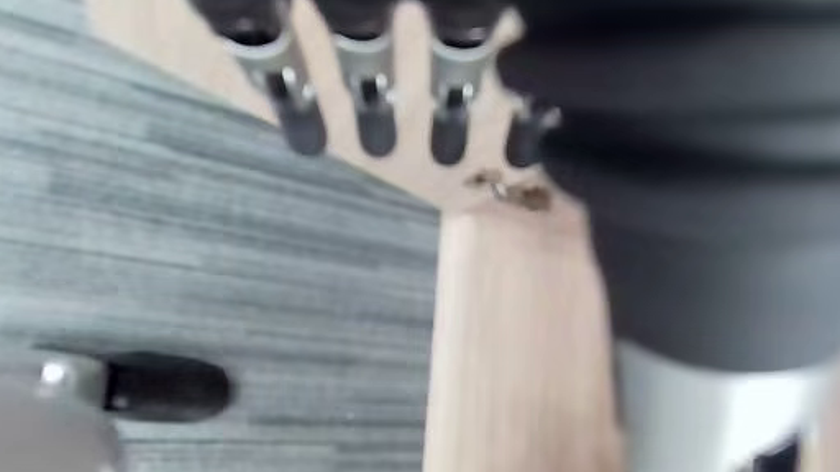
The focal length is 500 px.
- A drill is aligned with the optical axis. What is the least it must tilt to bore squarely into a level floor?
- Approx. 27 deg.
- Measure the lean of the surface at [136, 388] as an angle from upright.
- Approx. 88 deg.
